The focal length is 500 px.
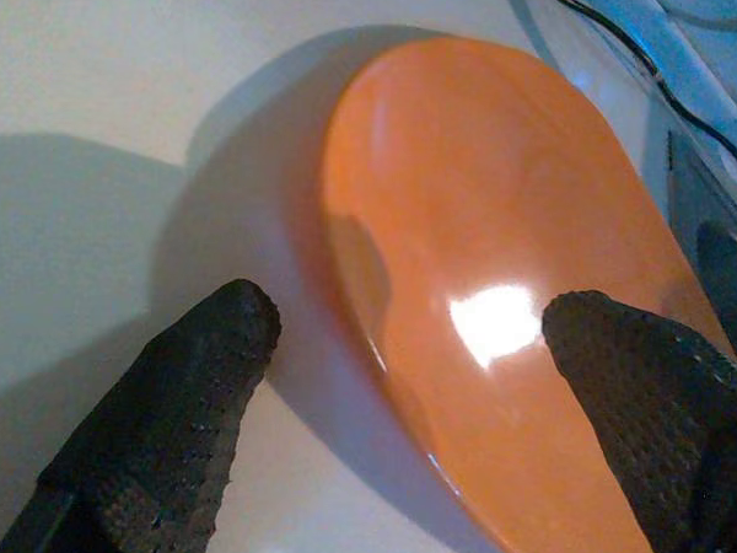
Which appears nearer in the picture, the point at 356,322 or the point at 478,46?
the point at 356,322

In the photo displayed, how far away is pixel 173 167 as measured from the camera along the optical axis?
0.113 m

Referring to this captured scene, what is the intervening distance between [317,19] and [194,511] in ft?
0.490

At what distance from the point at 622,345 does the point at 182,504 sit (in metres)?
0.070

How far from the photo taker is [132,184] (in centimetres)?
10.5

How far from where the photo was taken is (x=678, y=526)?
0.066 m

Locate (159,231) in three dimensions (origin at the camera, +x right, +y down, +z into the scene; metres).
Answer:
(-0.044, -0.009, 0.105)

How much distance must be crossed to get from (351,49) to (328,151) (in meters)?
0.052

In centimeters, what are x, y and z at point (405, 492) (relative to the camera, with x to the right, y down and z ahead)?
(0.8, 4.9, 11.3)

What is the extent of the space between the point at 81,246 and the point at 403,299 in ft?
0.236

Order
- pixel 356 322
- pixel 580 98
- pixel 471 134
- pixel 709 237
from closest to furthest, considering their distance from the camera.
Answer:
pixel 356 322 → pixel 471 134 → pixel 580 98 → pixel 709 237

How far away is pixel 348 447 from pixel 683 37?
47.5 centimetres

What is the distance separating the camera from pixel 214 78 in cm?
12.9

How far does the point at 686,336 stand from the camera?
0.074 metres

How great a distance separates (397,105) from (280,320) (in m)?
0.083

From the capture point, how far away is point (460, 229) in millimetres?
158

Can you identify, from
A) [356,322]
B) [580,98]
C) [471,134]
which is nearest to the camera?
[356,322]

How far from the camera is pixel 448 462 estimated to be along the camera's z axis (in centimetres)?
11.5

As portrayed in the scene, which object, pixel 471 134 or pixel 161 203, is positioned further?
pixel 471 134

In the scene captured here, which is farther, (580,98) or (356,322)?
(580,98)

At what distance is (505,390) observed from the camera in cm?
13.6

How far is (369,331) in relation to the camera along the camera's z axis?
115 millimetres

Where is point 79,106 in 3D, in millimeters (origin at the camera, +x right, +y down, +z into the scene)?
(-61, -36, 105)
